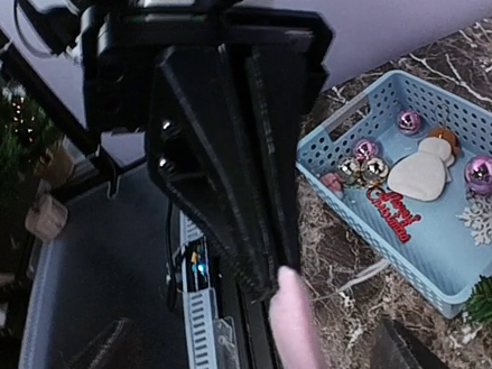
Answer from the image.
[request] Does the ball at (482, 172) appear somewhere other than right of the photo's centre?
[reply] no
[request] Pulling the white snowman ornament at (417, 177) to centre it in the picture: is the trailing edge its right or left side?
[reply] right
[request] Relative to the white snowman ornament at (417, 177), does the gripper go toward or away from it when sliding slightly left in the camera's view?
[reply] away from
